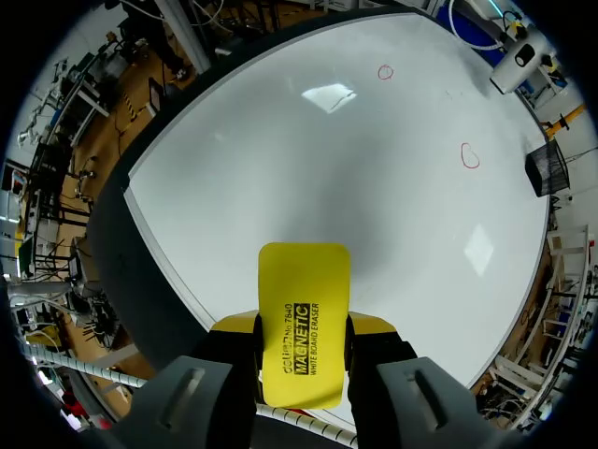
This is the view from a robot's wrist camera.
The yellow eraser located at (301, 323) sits 3.4 in from the camera.
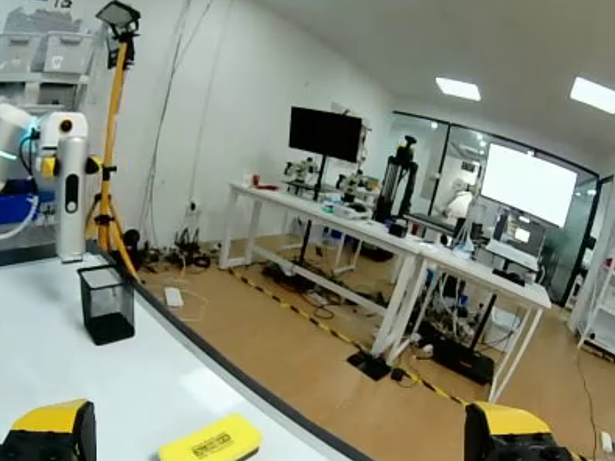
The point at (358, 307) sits 103.0 in from the camera.
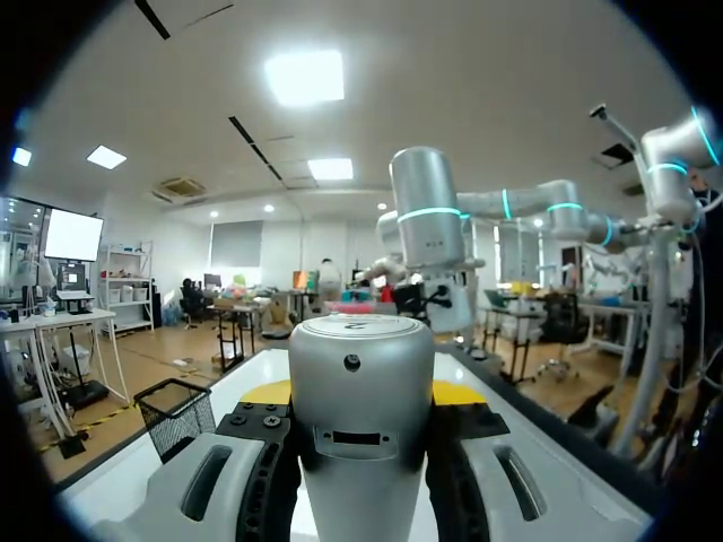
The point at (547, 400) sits 55.9 in from the camera.
